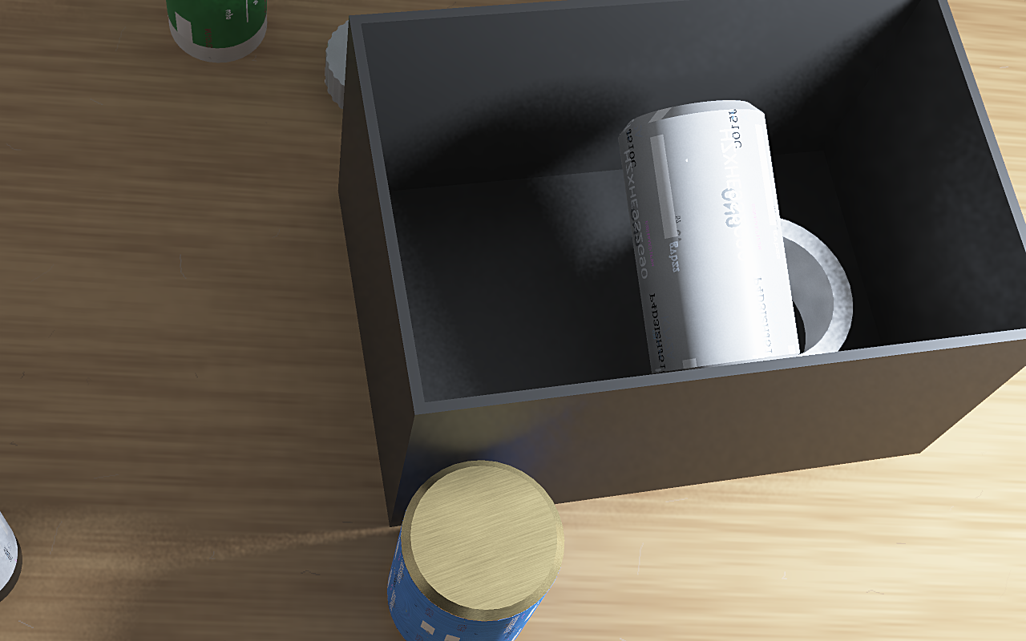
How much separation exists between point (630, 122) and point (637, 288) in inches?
5.22

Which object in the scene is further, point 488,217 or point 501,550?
point 488,217

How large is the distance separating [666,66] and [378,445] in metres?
0.250

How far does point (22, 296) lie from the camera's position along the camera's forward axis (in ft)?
2.588

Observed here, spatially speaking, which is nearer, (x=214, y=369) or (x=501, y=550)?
(x=501, y=550)

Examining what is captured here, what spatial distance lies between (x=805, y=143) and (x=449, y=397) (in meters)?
0.270

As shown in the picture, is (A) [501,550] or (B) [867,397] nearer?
(A) [501,550]

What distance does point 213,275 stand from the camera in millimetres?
809

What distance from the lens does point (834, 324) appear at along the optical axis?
79.2 centimetres

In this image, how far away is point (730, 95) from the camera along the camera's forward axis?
2.663ft

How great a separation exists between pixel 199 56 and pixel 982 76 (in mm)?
488

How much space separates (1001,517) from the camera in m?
0.816

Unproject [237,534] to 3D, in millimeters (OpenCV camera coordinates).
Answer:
(-141, 109, 753)

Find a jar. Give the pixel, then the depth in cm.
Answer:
[707, 236], 70.4 cm

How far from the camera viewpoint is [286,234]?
82.5cm

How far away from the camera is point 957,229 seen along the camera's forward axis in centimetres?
74.6

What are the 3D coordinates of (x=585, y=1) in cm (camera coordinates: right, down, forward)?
(3.5, -15.4, 70.9)

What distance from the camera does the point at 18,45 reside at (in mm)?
850
